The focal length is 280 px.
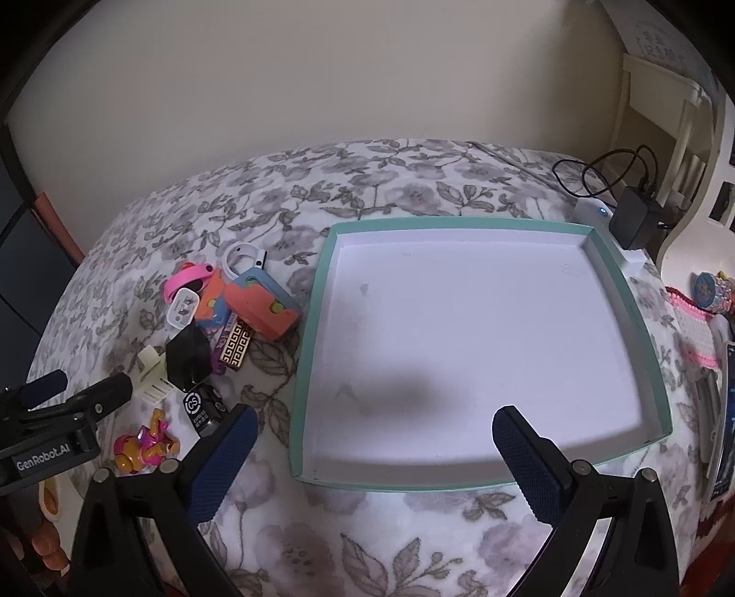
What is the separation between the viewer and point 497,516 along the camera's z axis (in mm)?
142

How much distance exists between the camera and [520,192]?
12.41 inches

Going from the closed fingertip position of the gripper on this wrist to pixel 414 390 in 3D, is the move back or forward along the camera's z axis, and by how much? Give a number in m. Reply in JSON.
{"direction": "forward", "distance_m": 0.070}

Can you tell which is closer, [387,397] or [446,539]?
[446,539]

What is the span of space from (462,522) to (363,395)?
0.117 metres

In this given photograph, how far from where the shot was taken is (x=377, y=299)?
24.7 centimetres

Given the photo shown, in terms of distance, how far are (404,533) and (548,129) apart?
0.638m

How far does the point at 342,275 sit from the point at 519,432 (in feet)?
0.714

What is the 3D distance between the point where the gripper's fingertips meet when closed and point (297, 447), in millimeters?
76

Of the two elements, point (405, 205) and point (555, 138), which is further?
point (555, 138)

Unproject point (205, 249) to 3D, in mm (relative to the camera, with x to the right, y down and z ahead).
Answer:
(-236, -105, 340)

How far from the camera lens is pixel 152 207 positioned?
0.502m

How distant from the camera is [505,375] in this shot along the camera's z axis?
194mm

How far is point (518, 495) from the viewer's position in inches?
5.80

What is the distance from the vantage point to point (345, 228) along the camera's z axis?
0.270m

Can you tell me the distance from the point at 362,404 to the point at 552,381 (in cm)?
14.8

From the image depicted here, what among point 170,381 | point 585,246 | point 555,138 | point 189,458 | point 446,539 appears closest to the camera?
point 189,458

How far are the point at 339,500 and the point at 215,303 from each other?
8.41 inches

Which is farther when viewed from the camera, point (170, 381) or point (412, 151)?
point (412, 151)

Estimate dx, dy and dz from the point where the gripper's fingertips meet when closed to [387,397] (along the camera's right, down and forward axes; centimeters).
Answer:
(1.0, 1.7, 7.0)

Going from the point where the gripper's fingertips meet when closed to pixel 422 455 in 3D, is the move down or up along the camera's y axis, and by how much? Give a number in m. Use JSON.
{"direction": "down", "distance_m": 0.052}

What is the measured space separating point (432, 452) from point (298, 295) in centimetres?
18.4

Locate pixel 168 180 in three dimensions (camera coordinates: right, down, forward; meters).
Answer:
(-0.567, -0.398, 0.559)

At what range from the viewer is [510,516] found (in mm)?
140

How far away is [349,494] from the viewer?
16.6 cm

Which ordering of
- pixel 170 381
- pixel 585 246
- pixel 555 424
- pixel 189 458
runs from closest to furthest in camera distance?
pixel 189 458
pixel 555 424
pixel 170 381
pixel 585 246

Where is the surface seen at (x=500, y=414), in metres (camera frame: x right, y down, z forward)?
(0.049, 0.035, 0.098)
